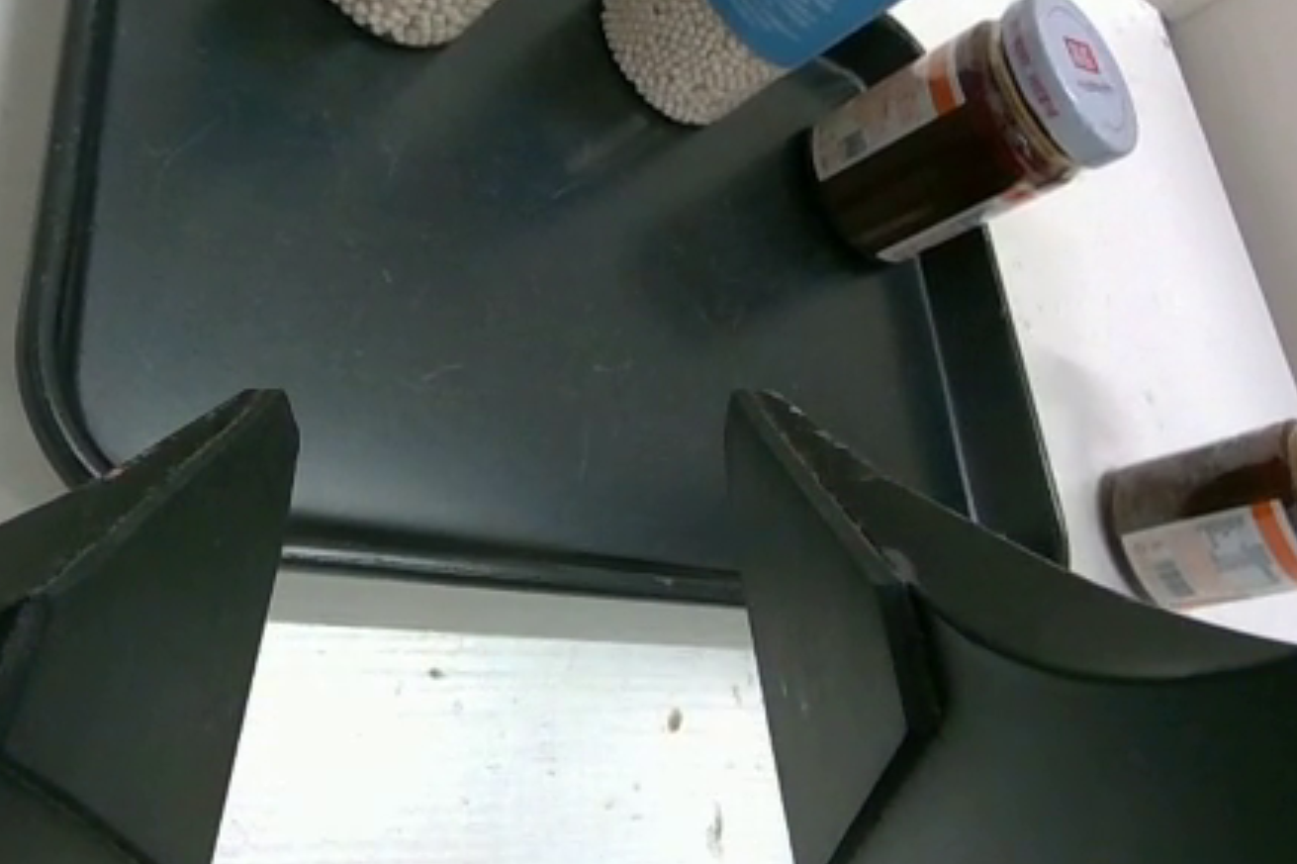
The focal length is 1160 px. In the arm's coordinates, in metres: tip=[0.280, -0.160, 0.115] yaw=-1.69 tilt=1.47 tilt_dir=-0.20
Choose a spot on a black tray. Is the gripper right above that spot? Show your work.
Black tray: pixel (509, 283)
Going straight down, the gripper lands at: (168, 599)
Offset right in the picture ≈ 0.074 m
Offset up in the picture ≈ 0.096 m
Picture right, in the arm's axes = (cos(yaw), sin(yaw)) = (cos(-1.69), sin(-1.69)) = (-0.119, -0.993)
Picture up, in the arm's axes = (-sin(yaw), cos(yaw)) = (0.993, -0.119)
Move = offset right * picture right + offset up * picture up = 0.074 * (-0.119, -0.993) + 0.096 * (0.993, -0.119) = (0.087, -0.085) m
Goal = tip + move = (0.280, -0.160) + (0.087, -0.085) = (0.367, -0.245) m
Length of the move = sqrt(0.087^2 + (-0.085)^2) = 0.122 m
Lined up (within 0.02 m)? 0.122 >= 0.02, so no
